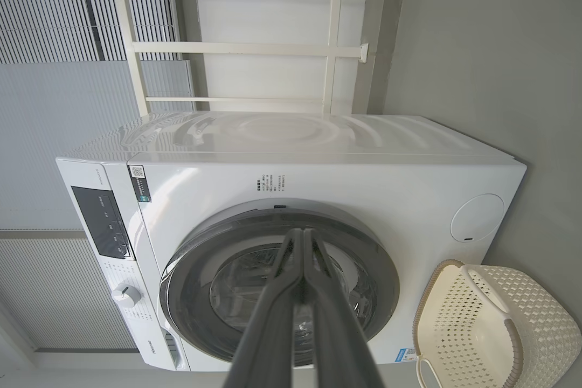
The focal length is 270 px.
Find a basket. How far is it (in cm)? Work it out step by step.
Pixel: (495, 330)
Edges: (414, 324), (575, 324)
Size in the image = 575 - 414 = 161 px
Physical size ≈ 29.0 cm
Distance from the camera = focal length · physical size / size in the image = 270 · 29.0 / 161 = 48.6 cm
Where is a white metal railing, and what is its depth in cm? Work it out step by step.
Pixel: (263, 49)
Edges: (127, 57), (366, 57)
Size in the image = 366 - 127 = 239 px
Physical size ≈ 84.3 cm
Distance from the camera = focal length · physical size / size in the image = 270 · 84.3 / 239 = 95.2 cm
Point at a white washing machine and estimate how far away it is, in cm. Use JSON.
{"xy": [193, 186], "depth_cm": 42.2}
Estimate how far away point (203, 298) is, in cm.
50.8
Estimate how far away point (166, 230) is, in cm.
46.5
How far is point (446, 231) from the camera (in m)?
0.474
